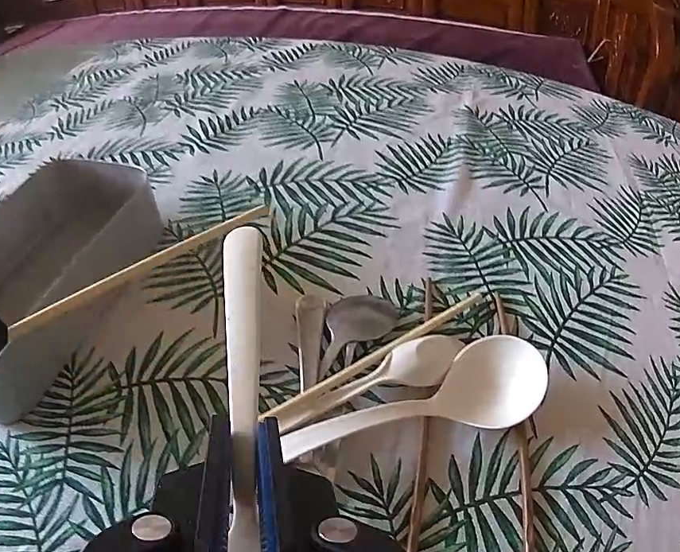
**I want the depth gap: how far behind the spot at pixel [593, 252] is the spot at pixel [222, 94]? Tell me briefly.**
0.185 meters.

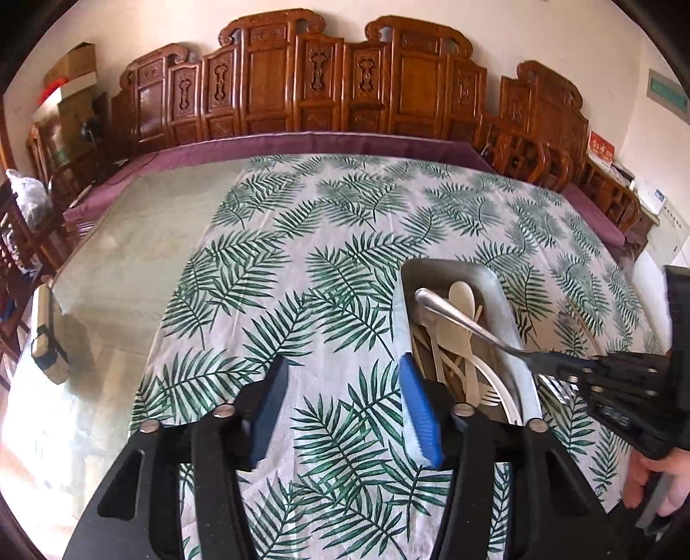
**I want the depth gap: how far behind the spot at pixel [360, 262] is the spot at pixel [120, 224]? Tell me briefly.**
0.064 meters.

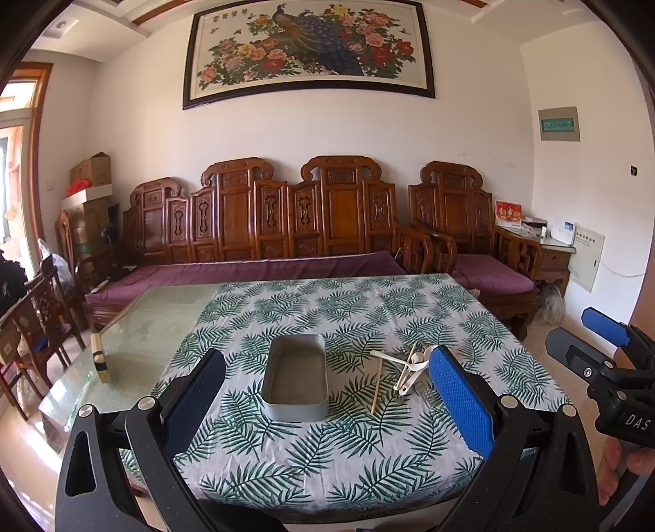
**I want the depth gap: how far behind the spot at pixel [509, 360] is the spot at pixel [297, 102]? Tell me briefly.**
0.869 meters.

